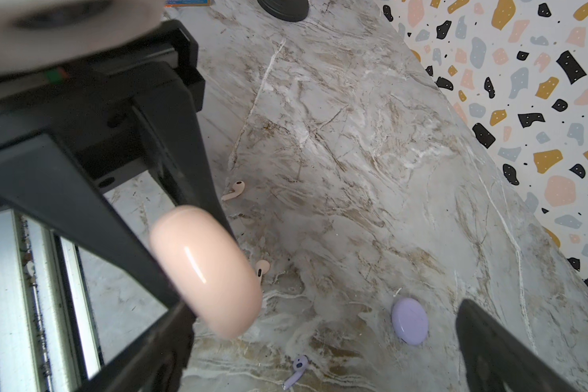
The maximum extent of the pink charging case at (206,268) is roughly 4.8cm.
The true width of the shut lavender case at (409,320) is 5.5cm.
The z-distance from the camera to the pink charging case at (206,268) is 8.7cm.
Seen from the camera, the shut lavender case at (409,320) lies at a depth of 34.0cm.
